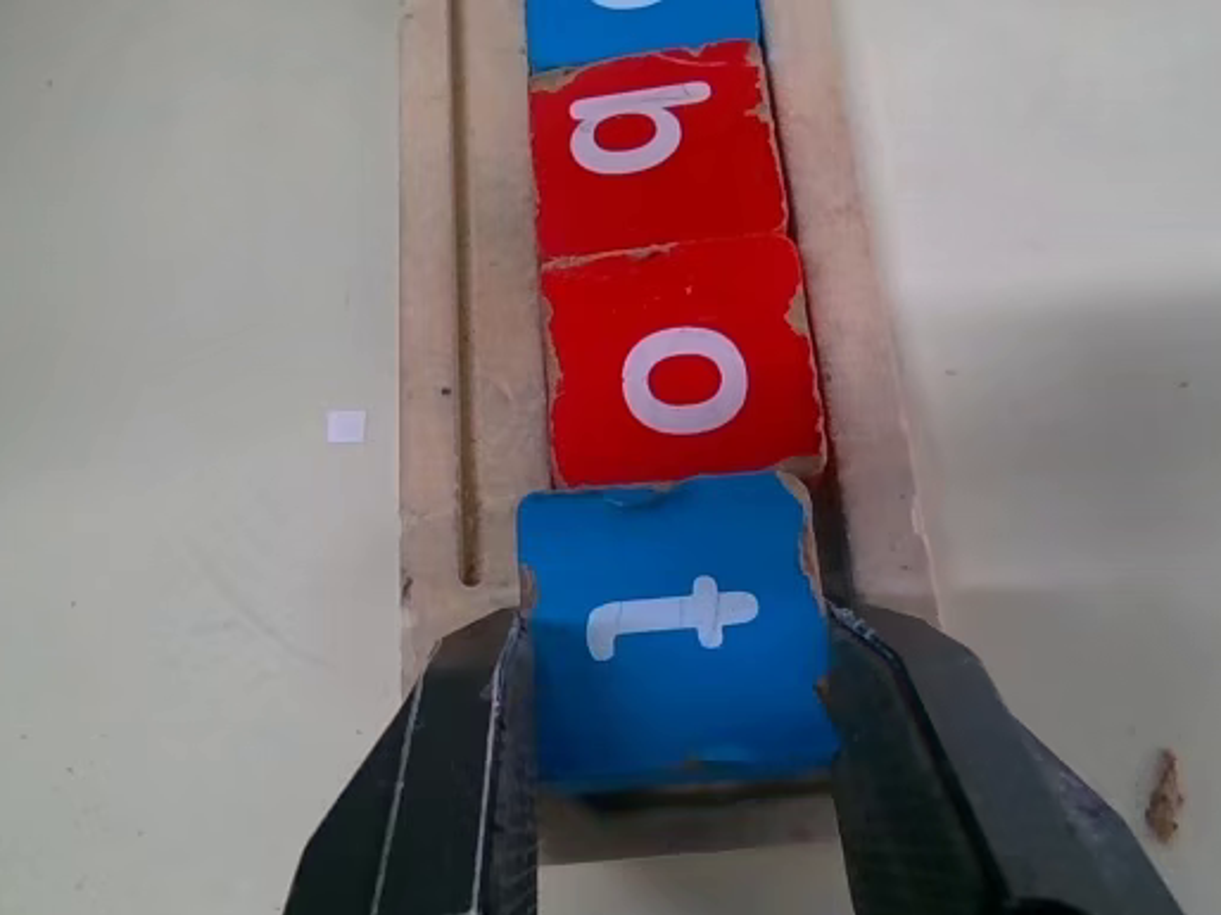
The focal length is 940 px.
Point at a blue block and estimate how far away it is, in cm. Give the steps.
Location: (675, 607)
Endpoints: (663, 491), (689, 780)
Size in pixels = √((689 − 663)² + (780 − 491)²) = 290 px
Physical size ≈ 2.9 cm
Depth = focal length × physical size ÷ size in pixels = 940 × 2.9 ÷ 290 = 9.4 cm
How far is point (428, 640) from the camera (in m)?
0.11
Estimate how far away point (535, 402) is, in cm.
11.5
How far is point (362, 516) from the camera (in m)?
0.12
